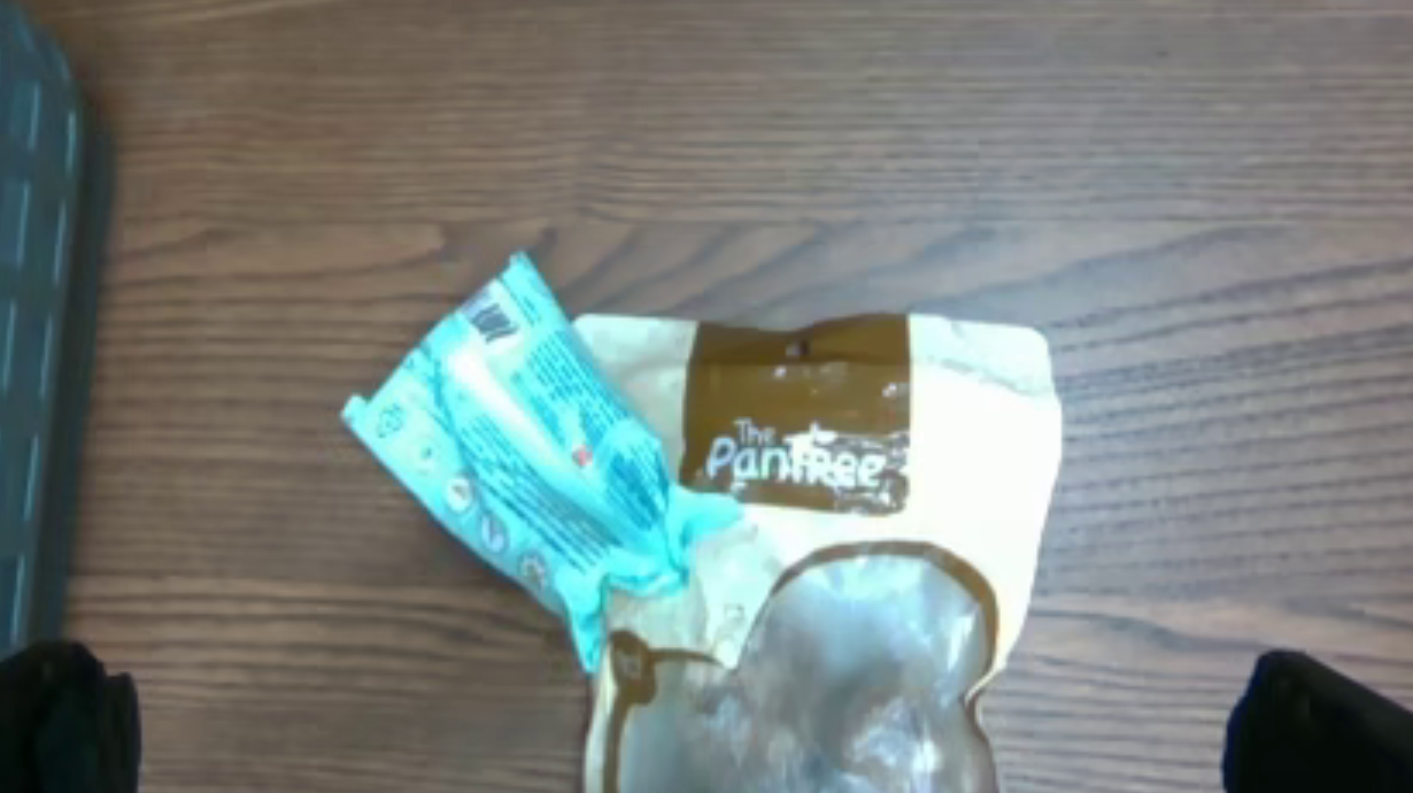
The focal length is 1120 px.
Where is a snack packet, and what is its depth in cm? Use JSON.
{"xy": [790, 756], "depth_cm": 31.6}
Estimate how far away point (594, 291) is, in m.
0.380
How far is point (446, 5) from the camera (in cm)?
40.6
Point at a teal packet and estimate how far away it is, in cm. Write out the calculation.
Location: (497, 429)
Opposite edges: (461, 543), (621, 401)
Size in pixels = sqrt((621 - 461)^2 + (543 - 401)^2) = 214 px
True size ≈ 6.5 cm
Depth = focal length * true size / size in pixels = 1120 * 6.5 / 214 = 34.0 cm
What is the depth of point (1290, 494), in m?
0.347
